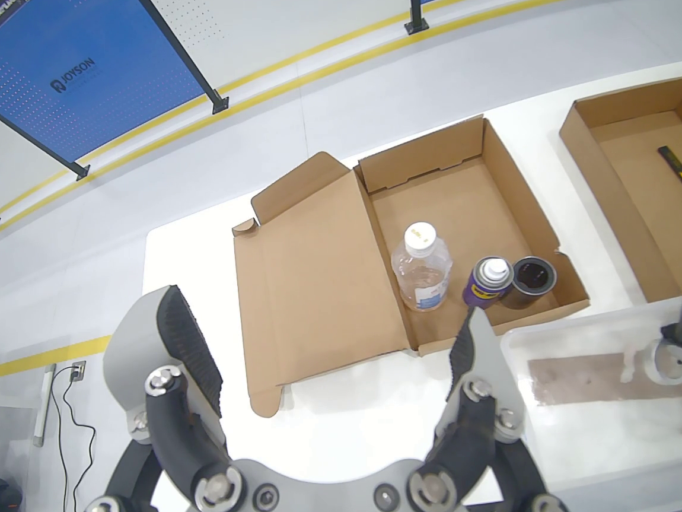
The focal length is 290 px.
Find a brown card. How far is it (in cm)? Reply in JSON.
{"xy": [576, 377], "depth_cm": 35.4}
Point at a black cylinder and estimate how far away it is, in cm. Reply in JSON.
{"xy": [534, 282], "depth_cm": 34.8}
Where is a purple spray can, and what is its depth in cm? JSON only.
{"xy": [485, 282], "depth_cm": 32.6}
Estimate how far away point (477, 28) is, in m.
1.63
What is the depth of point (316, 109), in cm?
178.3
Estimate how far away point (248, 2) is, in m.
1.55
